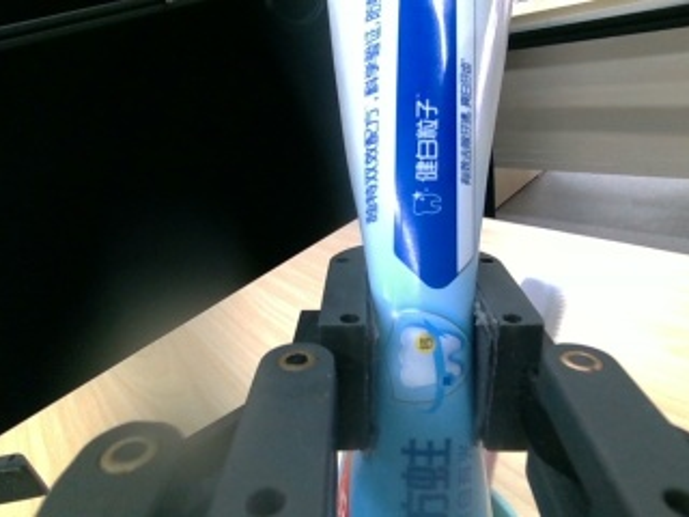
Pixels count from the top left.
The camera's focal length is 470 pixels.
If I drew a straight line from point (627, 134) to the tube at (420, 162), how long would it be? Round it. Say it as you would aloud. One hundred forty-two centimetres.
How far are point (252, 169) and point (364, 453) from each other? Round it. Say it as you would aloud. One hundred twenty-one centimetres.
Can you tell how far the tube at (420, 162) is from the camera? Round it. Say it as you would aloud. Eight centimetres.
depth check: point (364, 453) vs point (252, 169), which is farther Point (252, 169).
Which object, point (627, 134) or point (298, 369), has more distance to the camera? Point (627, 134).
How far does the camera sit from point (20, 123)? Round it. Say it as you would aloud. Ninety-three centimetres.
